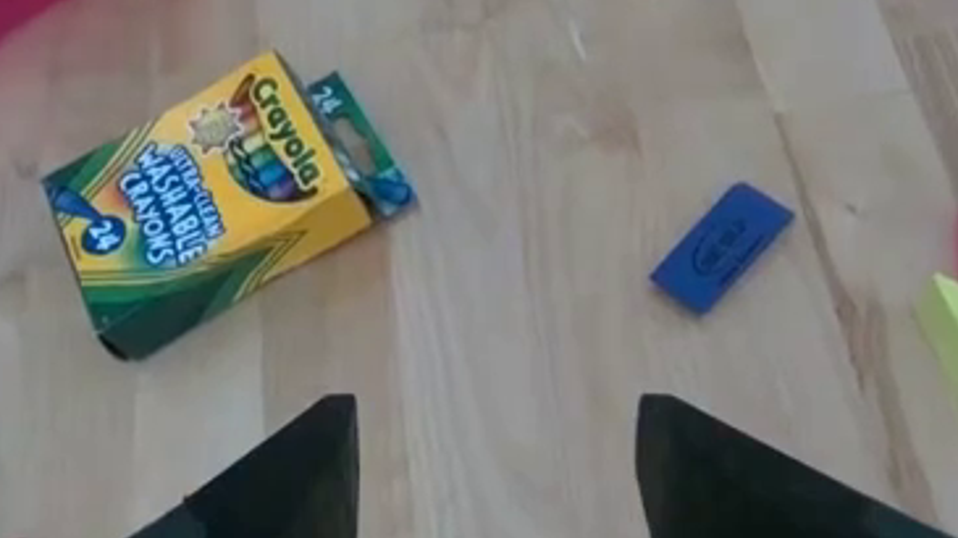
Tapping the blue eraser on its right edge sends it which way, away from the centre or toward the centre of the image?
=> toward the centre
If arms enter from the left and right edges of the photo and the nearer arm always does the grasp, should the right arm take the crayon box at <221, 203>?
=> no
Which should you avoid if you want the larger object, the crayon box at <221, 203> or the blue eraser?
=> the blue eraser
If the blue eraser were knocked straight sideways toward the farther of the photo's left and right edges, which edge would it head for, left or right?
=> left
